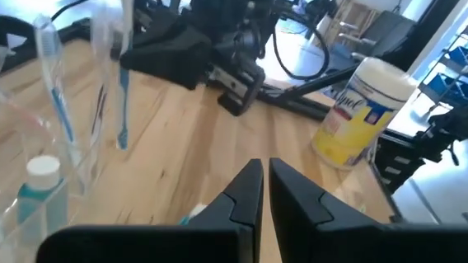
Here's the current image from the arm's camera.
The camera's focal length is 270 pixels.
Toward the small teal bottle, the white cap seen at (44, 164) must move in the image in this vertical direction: down.
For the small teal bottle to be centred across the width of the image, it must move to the right.
